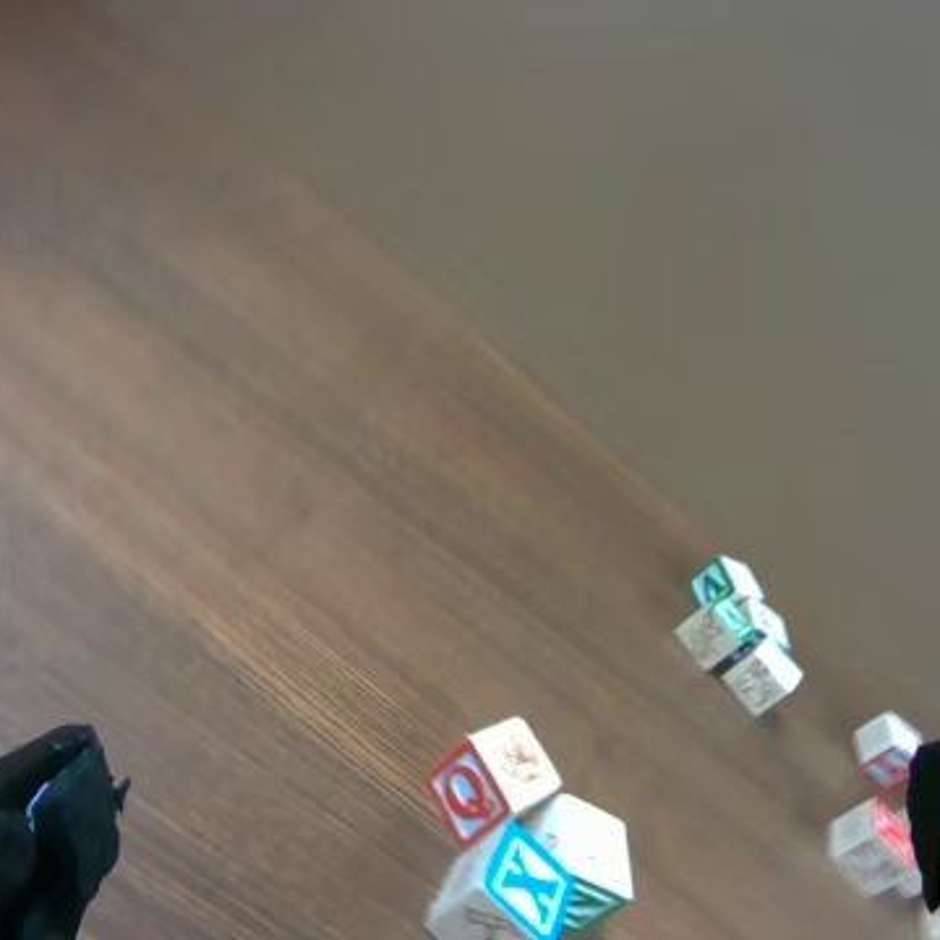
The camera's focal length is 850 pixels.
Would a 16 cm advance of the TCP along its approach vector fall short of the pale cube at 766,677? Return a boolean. True
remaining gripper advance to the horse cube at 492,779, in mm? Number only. 141
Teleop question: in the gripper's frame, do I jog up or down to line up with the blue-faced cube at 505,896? down
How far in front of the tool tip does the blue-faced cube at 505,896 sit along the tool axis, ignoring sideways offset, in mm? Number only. 101
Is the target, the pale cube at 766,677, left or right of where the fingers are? right
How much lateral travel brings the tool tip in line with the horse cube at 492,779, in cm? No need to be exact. left 1
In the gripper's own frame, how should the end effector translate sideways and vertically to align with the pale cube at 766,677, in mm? right 139, down 249
